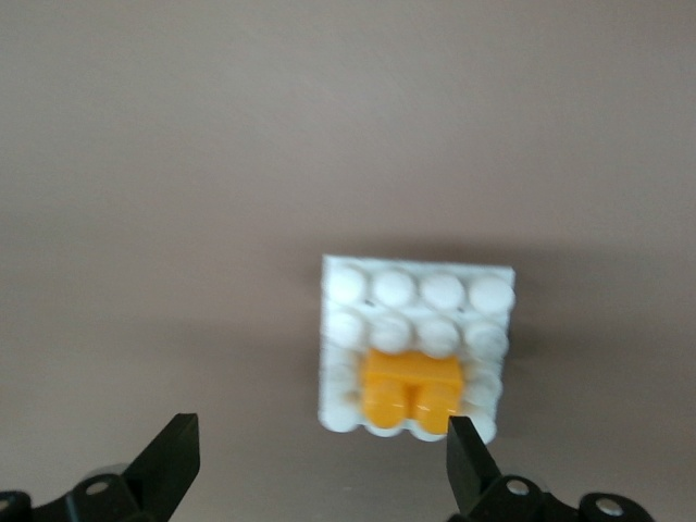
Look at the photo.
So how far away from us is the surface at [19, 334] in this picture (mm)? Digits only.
347
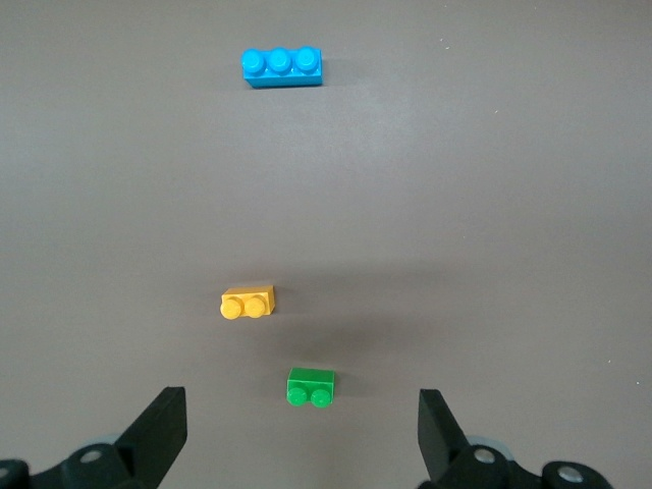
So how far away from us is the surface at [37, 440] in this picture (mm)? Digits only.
613
